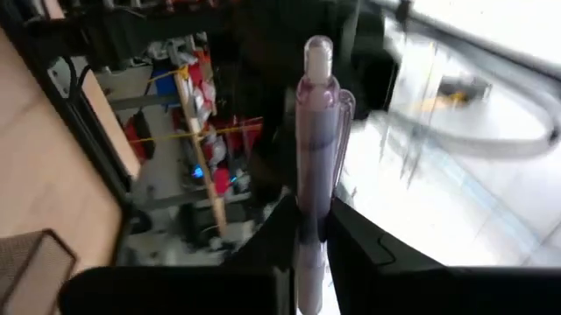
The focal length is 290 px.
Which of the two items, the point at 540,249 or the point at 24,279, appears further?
the point at 540,249

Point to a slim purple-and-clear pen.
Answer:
[315,131]

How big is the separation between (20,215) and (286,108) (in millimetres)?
395

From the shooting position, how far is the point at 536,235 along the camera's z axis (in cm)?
224.4

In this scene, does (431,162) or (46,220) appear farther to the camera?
(431,162)

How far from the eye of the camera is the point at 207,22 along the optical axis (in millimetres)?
471

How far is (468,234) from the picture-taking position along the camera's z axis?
2834 mm

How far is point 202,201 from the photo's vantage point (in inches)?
133.21

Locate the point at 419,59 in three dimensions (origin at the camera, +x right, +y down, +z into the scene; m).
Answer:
(1.453, -1.055, 2.961)

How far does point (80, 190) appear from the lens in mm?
492

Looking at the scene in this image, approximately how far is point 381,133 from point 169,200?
280.3 centimetres

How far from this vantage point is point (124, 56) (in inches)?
17.04

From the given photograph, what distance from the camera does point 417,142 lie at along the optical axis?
3.263 m

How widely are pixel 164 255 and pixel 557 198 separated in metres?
3.513

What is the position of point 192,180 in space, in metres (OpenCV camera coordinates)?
(-1.496, 0.369, 4.697)

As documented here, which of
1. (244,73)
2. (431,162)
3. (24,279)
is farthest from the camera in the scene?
(431,162)

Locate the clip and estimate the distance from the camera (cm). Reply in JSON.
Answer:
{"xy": [311, 206], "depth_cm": 8.8}

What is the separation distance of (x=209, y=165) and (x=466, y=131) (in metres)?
2.433

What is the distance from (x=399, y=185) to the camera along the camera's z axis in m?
3.736
